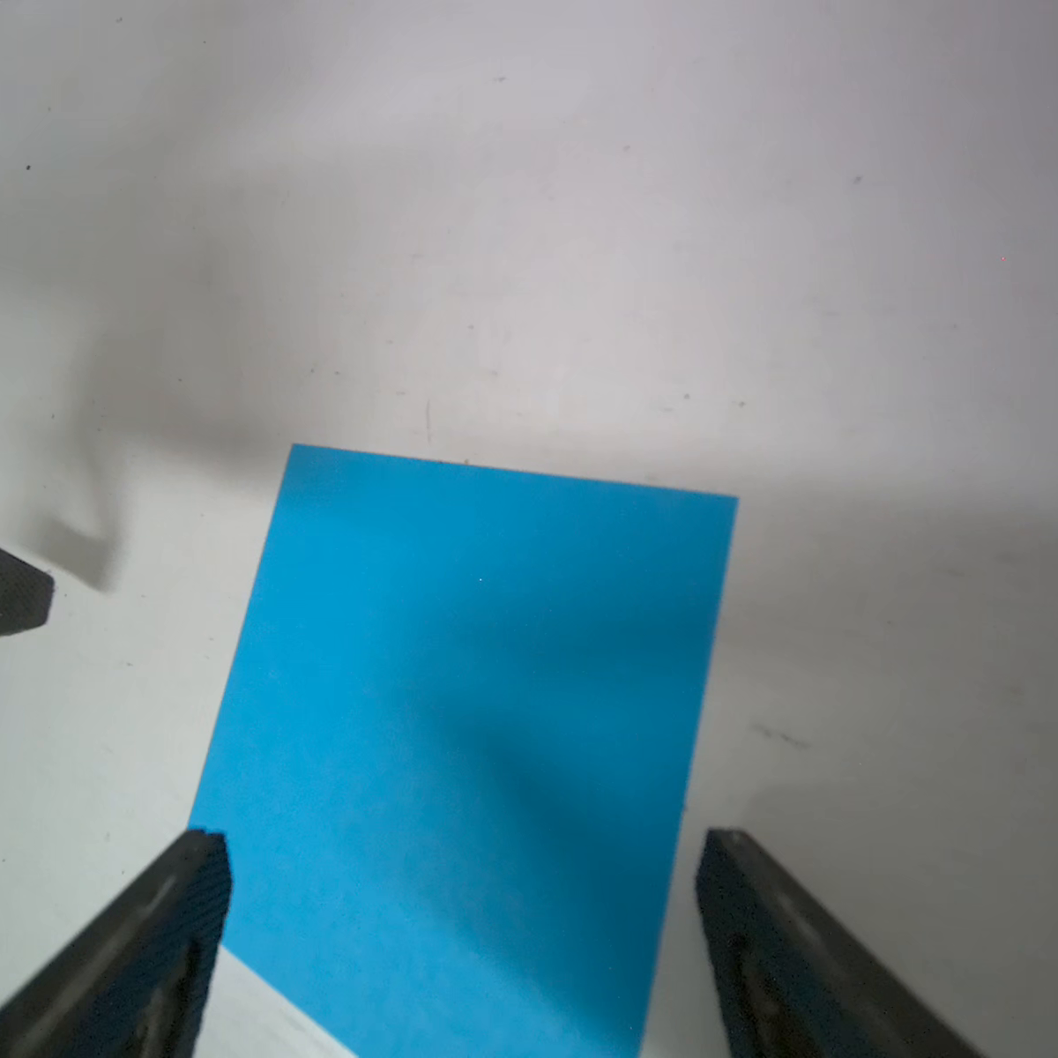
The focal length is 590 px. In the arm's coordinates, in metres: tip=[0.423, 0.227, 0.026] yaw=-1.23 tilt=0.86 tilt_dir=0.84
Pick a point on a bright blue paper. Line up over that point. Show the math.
Bright blue paper: at (443, 787)
Going straight down, the gripper lands at: (516, 835)
Gap right in the picture ≈ -0.017 m
Gap up in the picture ≈ 0.007 m
Picture right, in the arm's axes = (cos(yaw), sin(yaw)) = (cos(-1.23), sin(-1.23)) = (0.334, -0.942)
Picture up, in the arm's axes = (-sin(yaw), cos(yaw)) = (0.942, 0.334)
Move = gap right · picture right + gap up · picture up = -0.017 · (0.334, -0.942) + 0.007 · (0.942, 0.334) = (0.001, 0.018) m
Target = tip + move = (0.423, 0.227) + (0.001, 0.018) = (0.424, 0.245) m
Length of the move = √(0.001² + 0.018²) = 0.018 m
Lined up already (within 0.02 m)? 0.018 < 0.02, so yes
